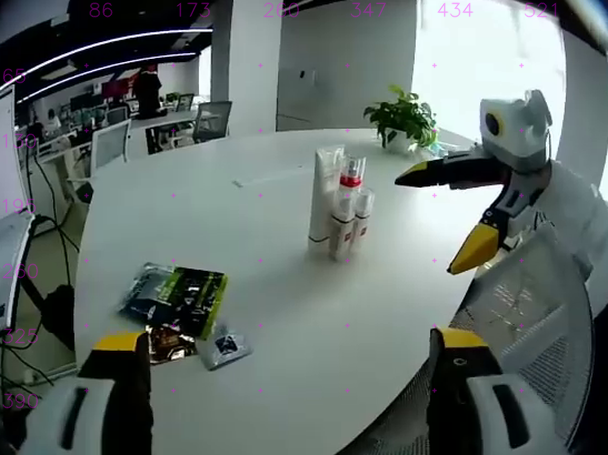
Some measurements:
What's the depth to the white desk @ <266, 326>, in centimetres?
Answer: 27.7
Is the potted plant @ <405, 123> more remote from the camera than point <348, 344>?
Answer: yep
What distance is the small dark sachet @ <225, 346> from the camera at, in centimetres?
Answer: 24.3
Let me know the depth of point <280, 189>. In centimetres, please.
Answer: 61.3
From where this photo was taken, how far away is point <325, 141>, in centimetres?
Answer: 116.1
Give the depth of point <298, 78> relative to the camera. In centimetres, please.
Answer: 308.3
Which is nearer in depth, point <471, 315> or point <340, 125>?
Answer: point <471, 315>
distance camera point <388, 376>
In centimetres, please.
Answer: 22.4
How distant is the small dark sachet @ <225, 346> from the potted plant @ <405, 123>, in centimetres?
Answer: 114.1
